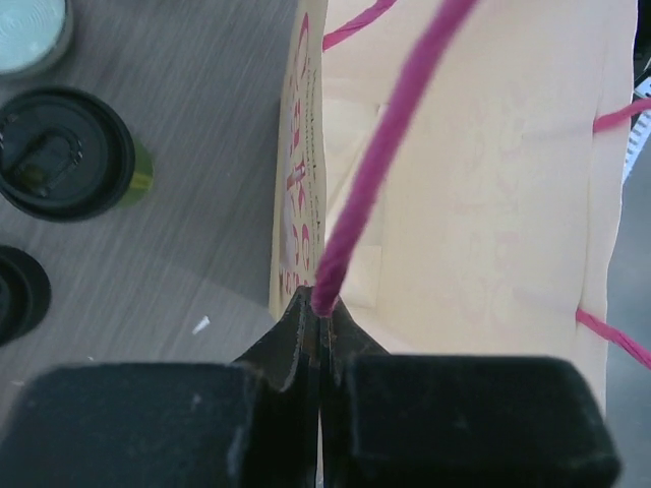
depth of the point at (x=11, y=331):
332 millimetres
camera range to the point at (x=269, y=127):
385 millimetres
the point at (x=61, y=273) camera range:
368 millimetres
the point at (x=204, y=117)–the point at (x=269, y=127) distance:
60 millimetres
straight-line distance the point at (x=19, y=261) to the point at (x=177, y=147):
168 millimetres
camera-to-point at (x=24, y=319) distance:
338 millimetres
